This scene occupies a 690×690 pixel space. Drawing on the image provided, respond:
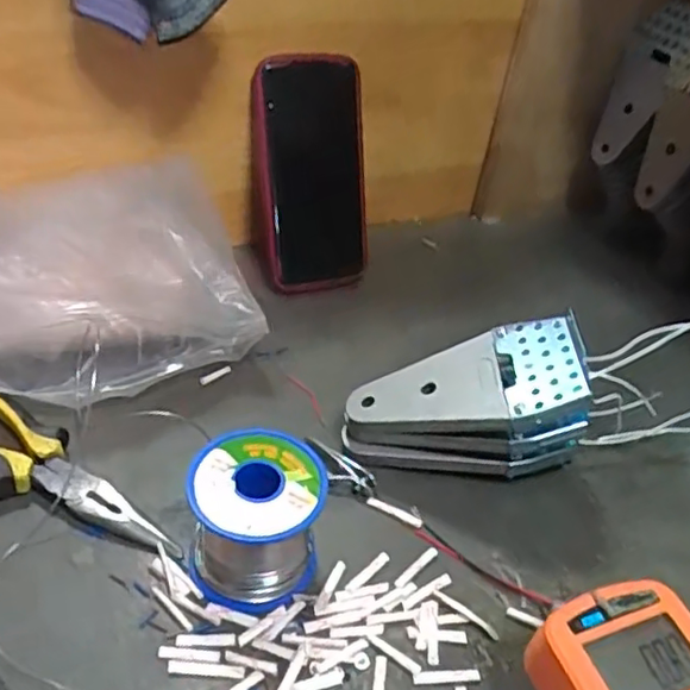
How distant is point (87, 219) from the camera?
471 millimetres

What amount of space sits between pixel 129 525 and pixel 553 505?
243mm

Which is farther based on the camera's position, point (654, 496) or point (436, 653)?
point (654, 496)

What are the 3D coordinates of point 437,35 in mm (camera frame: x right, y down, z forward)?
(77, -258, 593)

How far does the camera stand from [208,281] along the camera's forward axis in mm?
481

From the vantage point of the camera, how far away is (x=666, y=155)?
0.58 meters

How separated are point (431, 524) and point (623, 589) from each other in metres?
0.13

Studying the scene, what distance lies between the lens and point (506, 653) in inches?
13.72

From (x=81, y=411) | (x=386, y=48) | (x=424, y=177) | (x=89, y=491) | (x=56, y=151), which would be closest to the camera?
(x=89, y=491)

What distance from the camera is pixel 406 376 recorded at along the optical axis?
1.407 feet

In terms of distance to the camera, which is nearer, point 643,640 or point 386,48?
point 643,640

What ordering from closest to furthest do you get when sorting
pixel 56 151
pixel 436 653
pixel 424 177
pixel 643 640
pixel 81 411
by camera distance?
pixel 643 640
pixel 436 653
pixel 81 411
pixel 56 151
pixel 424 177

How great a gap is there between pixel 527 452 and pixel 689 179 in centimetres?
31.0

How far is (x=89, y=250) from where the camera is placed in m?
0.45

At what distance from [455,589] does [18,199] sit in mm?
377

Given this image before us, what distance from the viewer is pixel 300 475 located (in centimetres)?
34.5

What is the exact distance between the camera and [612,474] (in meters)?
0.45

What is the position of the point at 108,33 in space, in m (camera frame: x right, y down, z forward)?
(-0.142, -0.188, 0.430)

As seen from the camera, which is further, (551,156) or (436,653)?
(551,156)

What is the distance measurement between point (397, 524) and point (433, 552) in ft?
0.09

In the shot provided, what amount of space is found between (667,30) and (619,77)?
52 mm

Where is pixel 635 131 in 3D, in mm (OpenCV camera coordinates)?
(257, -189, 631)

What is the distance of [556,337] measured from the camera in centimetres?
40.7
